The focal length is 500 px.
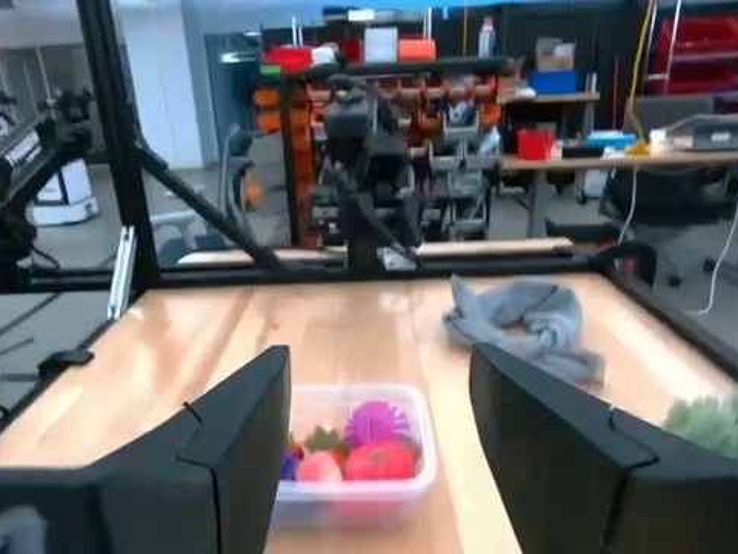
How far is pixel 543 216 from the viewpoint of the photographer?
2995mm

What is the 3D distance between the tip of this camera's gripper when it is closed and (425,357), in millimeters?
475

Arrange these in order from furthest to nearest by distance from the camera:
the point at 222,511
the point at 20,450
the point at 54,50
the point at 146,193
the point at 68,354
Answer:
the point at 54,50
the point at 146,193
the point at 68,354
the point at 20,450
the point at 222,511

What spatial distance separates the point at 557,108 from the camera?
3.966m

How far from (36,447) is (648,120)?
3110mm

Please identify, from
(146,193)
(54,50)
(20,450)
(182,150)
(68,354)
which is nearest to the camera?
(20,450)

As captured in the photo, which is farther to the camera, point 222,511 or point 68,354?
point 68,354

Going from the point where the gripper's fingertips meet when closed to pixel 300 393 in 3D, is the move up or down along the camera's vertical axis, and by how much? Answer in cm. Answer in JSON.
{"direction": "down", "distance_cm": 8.1}

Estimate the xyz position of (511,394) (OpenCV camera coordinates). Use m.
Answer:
(0.024, 0.020, 0.086)

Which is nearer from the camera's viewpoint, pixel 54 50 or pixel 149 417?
pixel 149 417

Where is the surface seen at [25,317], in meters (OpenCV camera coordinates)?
(-1.998, 0.237, 2.732)

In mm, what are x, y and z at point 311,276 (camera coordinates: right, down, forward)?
(-94, -1, 800)

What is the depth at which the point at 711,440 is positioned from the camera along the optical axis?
0.805 ft

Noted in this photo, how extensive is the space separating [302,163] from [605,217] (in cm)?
196.3

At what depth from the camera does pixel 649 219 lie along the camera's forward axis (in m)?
2.877

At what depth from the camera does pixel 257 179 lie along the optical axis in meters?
3.371

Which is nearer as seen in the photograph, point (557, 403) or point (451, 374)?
point (557, 403)

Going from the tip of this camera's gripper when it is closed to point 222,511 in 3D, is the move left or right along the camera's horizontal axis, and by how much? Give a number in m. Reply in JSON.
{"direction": "left", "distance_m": 0.021}

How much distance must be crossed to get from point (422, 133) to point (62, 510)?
7.997 ft

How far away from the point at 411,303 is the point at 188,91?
509.6cm

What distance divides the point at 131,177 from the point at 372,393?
1.777 feet

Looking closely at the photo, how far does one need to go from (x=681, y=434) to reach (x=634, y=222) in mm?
2949

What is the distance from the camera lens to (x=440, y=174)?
2.404m

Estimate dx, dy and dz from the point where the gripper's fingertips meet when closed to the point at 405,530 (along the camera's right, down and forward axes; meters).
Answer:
(0.023, 0.159, 0.241)

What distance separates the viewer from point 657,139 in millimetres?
2595

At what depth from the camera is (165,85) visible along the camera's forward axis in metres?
4.991

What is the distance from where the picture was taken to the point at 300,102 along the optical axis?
2.585 metres
